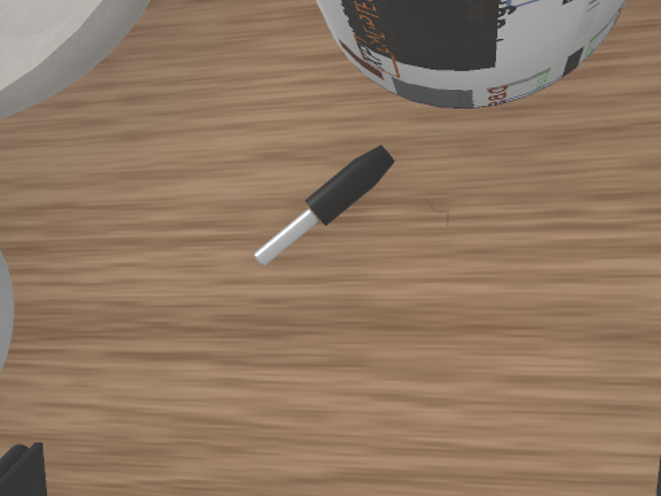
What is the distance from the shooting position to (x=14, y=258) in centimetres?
18.0

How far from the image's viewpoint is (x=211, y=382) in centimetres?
16.3

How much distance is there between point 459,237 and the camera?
6.08 inches

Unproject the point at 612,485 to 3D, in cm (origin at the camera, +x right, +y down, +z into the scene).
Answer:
(5.9, 5.0, 14.1)

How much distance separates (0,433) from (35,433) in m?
0.010

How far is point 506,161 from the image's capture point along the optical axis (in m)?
0.155

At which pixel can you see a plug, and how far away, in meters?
(331,200), 0.154 meters

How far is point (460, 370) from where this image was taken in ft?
0.494

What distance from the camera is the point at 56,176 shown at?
0.180 m

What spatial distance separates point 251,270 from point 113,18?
65 millimetres

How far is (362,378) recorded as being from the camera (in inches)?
6.10

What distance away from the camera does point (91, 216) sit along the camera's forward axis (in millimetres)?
176

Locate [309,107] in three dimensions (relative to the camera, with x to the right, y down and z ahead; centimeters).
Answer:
(-0.5, -3.5, 16.7)
